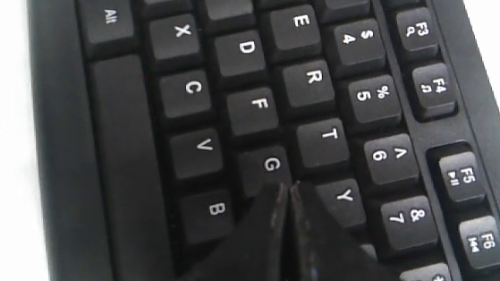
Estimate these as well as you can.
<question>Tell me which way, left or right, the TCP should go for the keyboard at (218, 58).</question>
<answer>left</answer>
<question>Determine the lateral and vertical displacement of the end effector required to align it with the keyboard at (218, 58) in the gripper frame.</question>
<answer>left 2 cm / up 4 cm</answer>
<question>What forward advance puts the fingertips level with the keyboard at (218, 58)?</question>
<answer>3 cm</answer>
